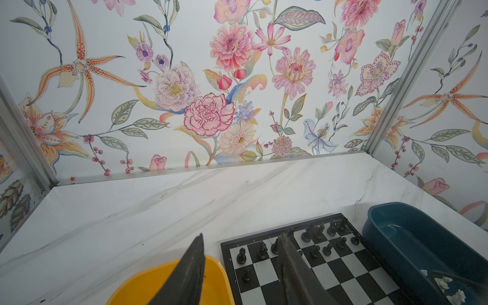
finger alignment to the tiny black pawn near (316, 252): 15.2 cm right, then 24.1 cm down
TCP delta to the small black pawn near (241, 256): 0.2 cm right, then 22.5 cm down, then 14.0 cm forward
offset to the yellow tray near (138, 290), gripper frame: 15.0 cm left, then 19.8 cm down, then 7.7 cm forward
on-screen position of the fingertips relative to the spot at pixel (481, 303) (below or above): above
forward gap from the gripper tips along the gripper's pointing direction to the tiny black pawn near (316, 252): 15.6 cm
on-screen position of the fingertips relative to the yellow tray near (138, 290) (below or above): above
